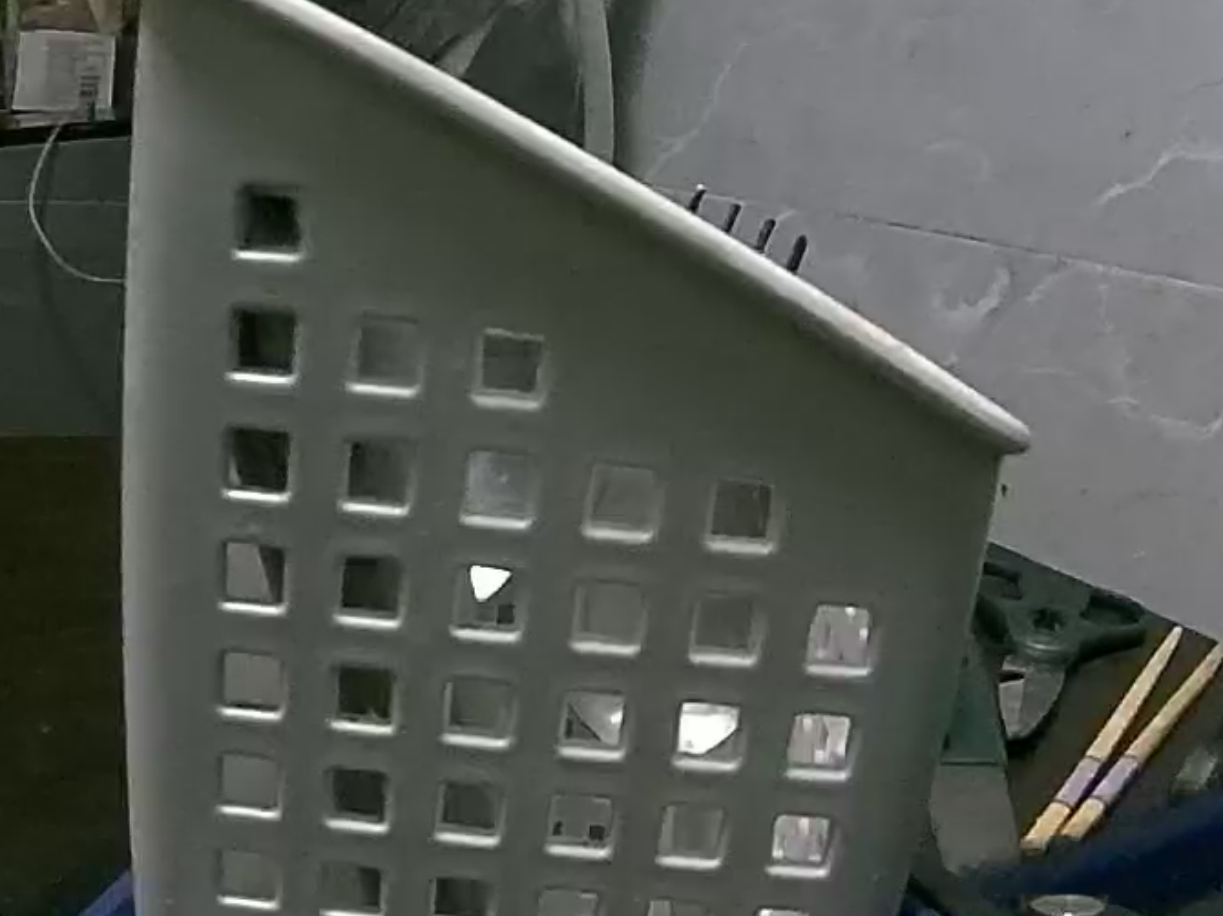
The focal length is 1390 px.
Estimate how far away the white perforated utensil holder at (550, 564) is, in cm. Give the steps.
True size ≈ 6.8 cm
Edges: (124, 569), (974, 577)
Size in the image = sqrt((974 - 124)^2 + (577 - 569)^2) = 850 px
Distance from the camera = focal length * true size / size in the image = 1390 * 6.8 / 850 = 11.1 cm
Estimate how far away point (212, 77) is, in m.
0.097
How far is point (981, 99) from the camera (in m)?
0.649
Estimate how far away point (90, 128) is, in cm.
120.3
